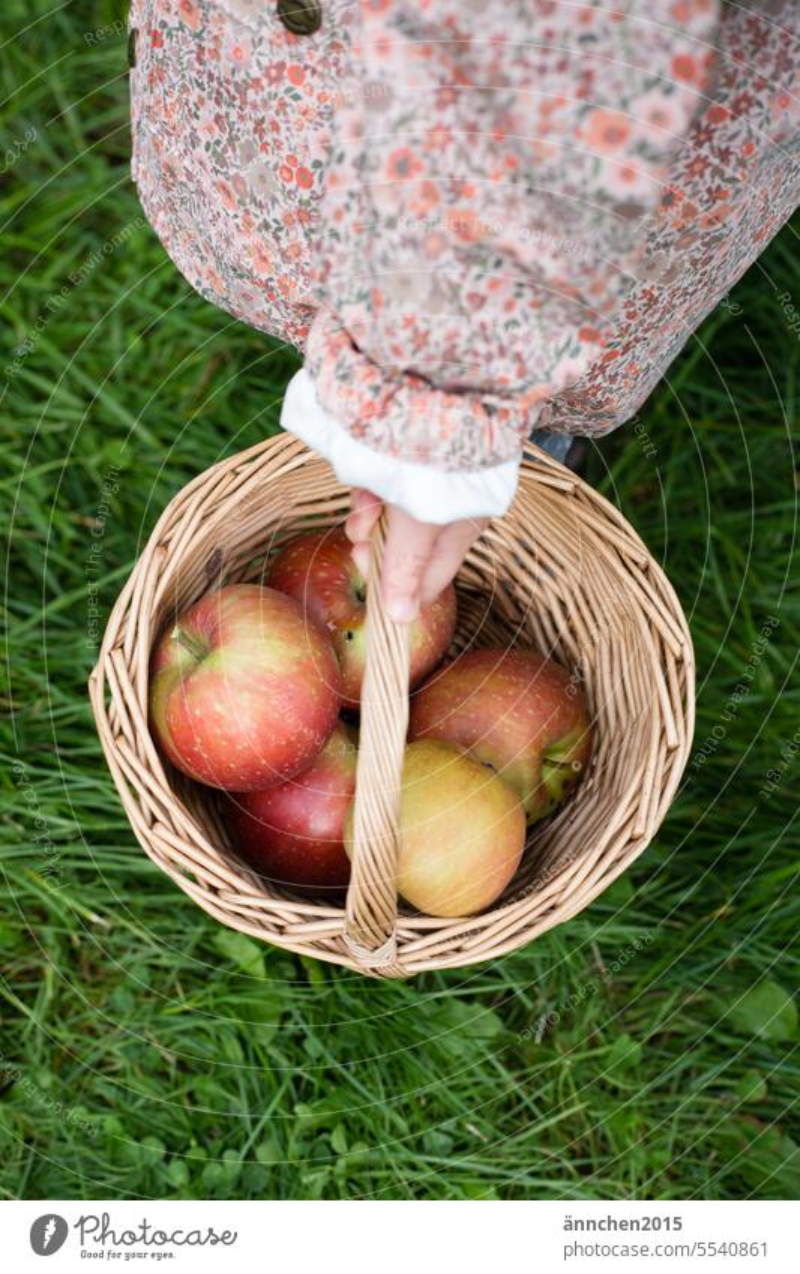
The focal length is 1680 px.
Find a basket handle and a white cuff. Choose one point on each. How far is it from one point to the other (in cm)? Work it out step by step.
Basket handle: pixel (378, 781), depth ≈ 59.4 cm
White cuff: pixel (392, 470), depth ≈ 51.2 cm
Offset across the image ≈ 10.2 cm
Depth offset = 59.4 − 51.2 = 8.2 cm
Total distance = √(offset across the image² + depth offset²) = √(10.2² + 8.2²) = 13.1 cm
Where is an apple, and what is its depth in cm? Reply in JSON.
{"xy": [243, 689], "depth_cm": 65.1}
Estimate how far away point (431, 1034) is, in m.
0.776
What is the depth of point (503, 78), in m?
0.465
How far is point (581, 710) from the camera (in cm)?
71.9
